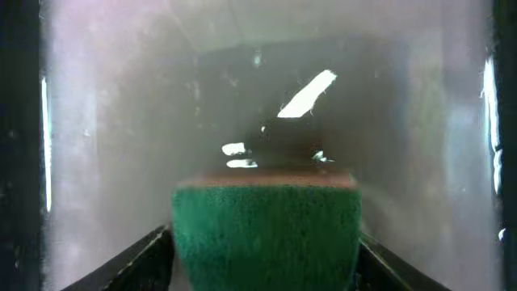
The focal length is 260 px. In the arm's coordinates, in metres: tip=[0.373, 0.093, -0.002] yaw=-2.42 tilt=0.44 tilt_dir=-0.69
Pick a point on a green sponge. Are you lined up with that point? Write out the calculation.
Green sponge: pixel (266, 231)
Going straight down, the gripper lands at: (255, 240)
Error right in the image ≈ 0.005 m
Error up in the image ≈ 0.012 m
Image right, in the arm's axes = (cos(yaw), sin(yaw)) = (cos(-2.42), sin(-2.42)) = (-0.751, -0.661)
Image up, in the arm's axes = (-sin(yaw), cos(yaw)) = (0.661, -0.751)
Move = error right × image right + error up × image up = 0.005 × (-0.751, -0.661) + 0.012 × (0.661, -0.751) = (0.004, -0.012) m
Target = tip + move = (0.373, 0.093) + (0.004, -0.012) = (0.377, 0.081) m
Distance to move = √(0.004² + (-0.012)²) = 0.013 m
Lined up (within 0.02 m)? 0.013 < 0.02, so yes
